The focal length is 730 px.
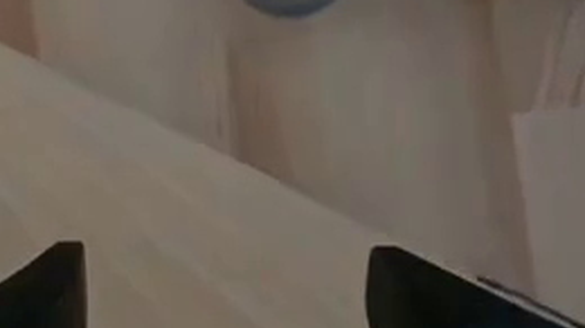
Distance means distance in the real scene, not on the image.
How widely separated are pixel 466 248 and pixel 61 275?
1.081 ft

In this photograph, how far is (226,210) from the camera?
252 mm

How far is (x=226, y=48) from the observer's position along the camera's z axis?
0.401 metres

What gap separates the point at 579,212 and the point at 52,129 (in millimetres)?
271

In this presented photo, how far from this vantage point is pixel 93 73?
0.401 m

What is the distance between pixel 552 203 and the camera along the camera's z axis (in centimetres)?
39.5

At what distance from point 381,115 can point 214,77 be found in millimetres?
92

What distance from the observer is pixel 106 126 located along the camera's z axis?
0.254 meters

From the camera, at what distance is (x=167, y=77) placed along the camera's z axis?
0.401 metres

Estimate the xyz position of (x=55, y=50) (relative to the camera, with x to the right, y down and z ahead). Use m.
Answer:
(-0.136, -0.065, 0.402)

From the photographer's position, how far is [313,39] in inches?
15.79

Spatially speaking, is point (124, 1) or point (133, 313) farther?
point (124, 1)

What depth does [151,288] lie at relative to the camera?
25.1 centimetres

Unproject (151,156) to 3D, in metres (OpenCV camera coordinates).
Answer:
(-0.050, -0.003, 0.253)

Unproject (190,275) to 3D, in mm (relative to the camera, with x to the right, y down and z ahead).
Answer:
(-36, 39, 251)

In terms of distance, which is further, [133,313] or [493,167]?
[493,167]

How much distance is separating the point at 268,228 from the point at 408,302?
0.157m

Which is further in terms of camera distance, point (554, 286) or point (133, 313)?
point (554, 286)

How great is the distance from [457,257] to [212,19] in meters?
0.182

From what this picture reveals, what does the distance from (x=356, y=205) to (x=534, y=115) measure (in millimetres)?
101

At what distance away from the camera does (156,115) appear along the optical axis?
39.9cm
